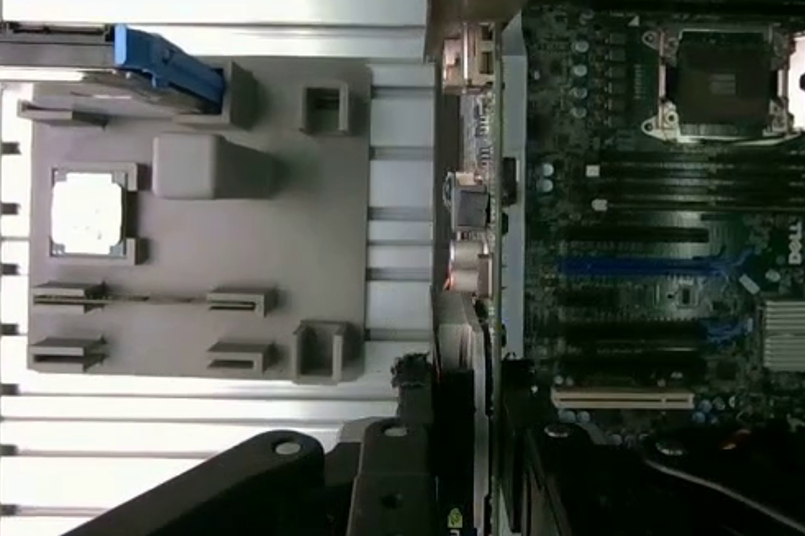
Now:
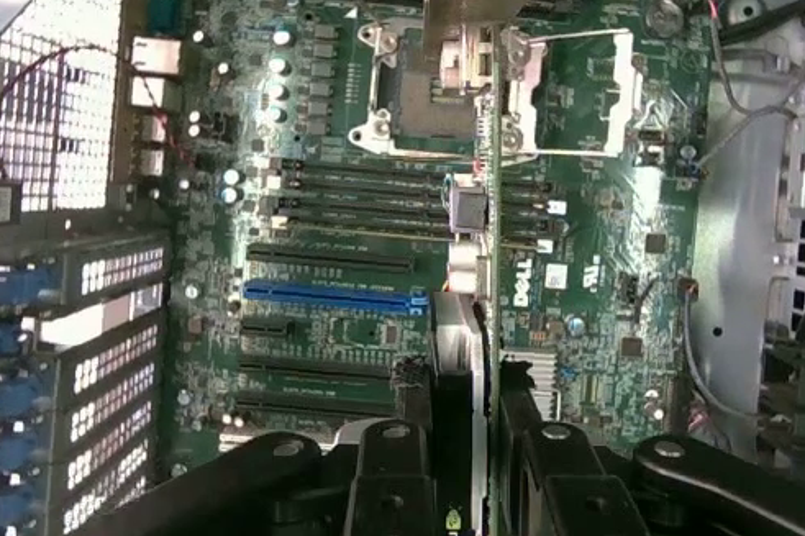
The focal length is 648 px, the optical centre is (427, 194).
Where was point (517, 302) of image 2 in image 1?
[791, 260]
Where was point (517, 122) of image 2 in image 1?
[785, 105]
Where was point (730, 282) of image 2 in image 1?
out of view
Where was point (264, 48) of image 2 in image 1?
[562, 56]
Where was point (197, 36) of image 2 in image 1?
hidden
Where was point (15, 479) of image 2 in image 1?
hidden
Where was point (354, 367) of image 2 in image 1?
[658, 326]
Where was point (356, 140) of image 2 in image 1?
[648, 130]
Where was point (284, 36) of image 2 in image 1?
[584, 46]
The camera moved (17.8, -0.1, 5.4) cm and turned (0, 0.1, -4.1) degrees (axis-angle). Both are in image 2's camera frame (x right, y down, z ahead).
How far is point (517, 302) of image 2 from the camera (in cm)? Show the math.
Match in image 1: (791, 260)
Lens distortion: small
With the camera's turn undone = (791, 260) rotated by (0, -0.1, 4.1) degrees = (784, 286)
Parallax in x = 784 - 517 = 267 px
Pixels from centre = 784 - 427 = 357 px
Depth = (focal length * move right - pixels from centre * move ahead) / parallax = (648 * 17.8 - 357 * 5.4) / 267 = (11534.4 - 1927.8) / 267 = 9606.6 / 267 = 36.0 cm
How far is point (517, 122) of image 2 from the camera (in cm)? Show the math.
Match in image 1: (785, 105)
Lens distortion: small
With the camera's turn undone = (785, 105) rotated by (0, -0.1, 4.1) degrees = (789, 131)
Parallax in x = 789 - 517 = 272 px
Pixels from centre = 789 - 427 = 362 px
Depth = (focal length * move right - pixels from centre * move ahead) / parallax = (648 * 17.8 - 362 * 5.4) / 272 = (11534.4 - 1954.8) / 272 = 9579.6 / 272 = 35.2 cm
